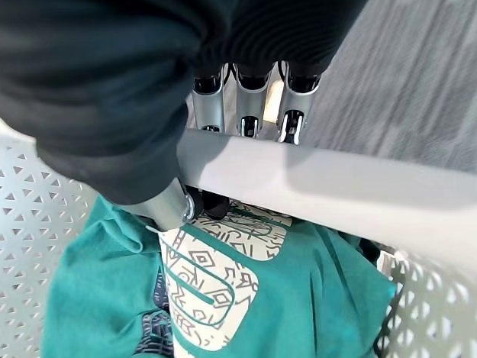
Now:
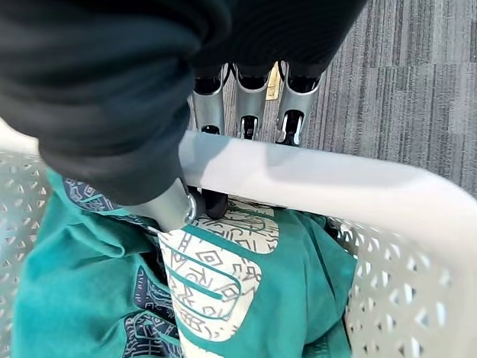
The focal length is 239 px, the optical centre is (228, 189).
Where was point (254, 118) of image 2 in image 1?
on the gripper
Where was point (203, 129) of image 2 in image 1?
on the gripper
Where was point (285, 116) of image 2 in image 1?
on the gripper
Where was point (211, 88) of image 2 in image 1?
on the gripper
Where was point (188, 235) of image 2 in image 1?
moved
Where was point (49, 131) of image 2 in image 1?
on the gripper
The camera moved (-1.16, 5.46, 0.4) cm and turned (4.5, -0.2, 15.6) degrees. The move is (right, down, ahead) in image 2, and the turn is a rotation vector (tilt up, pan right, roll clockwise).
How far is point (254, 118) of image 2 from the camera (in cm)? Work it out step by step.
Same point in image 1: it moves with the camera, so can't triangulate
Depth ≈ 16.5 cm
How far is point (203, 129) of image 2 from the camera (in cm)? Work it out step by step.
Same point in image 1: it moves with the camera, so can't triangulate
Depth ≈ 14.3 cm
